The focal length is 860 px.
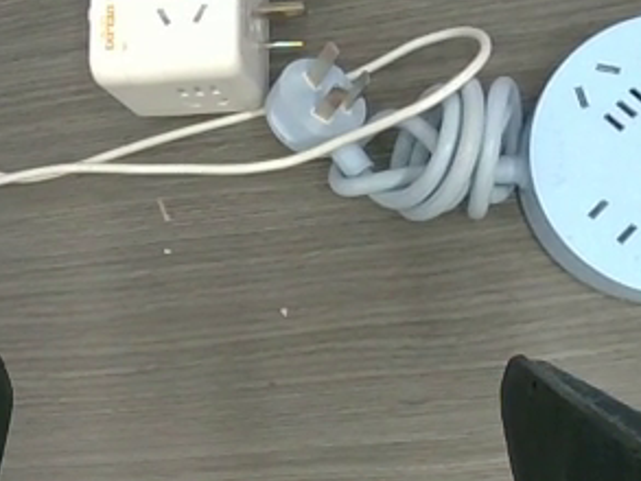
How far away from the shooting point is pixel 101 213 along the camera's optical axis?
36.0cm

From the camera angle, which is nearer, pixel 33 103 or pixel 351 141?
pixel 351 141

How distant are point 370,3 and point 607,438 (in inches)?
11.00

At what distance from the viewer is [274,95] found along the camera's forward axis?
1.067 ft

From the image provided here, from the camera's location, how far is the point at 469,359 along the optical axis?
32.9 centimetres

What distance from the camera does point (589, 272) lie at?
1.003 feet

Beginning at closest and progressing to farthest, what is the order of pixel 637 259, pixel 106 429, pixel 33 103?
pixel 637 259
pixel 106 429
pixel 33 103

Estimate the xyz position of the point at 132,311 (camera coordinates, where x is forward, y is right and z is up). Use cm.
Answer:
(35.2, -7.8, -2.9)

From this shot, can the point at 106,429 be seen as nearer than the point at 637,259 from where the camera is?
No

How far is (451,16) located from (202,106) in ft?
0.349

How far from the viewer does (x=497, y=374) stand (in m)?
0.327

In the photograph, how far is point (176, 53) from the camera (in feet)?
1.002

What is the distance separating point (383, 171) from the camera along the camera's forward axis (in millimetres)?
317

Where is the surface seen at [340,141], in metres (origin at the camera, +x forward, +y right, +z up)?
(0.308, 0.007, 0.035)

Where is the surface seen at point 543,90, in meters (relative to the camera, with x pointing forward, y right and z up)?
(0.341, 0.086, 0.058)

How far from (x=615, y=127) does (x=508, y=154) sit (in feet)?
0.132

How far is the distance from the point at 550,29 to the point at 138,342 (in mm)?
206

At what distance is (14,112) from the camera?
37.4 centimetres

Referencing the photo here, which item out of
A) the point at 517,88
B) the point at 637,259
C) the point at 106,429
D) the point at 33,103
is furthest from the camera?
the point at 33,103

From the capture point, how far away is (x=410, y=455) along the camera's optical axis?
12.89 inches

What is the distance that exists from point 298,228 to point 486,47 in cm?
10.0

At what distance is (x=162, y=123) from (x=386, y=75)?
9.5 centimetres
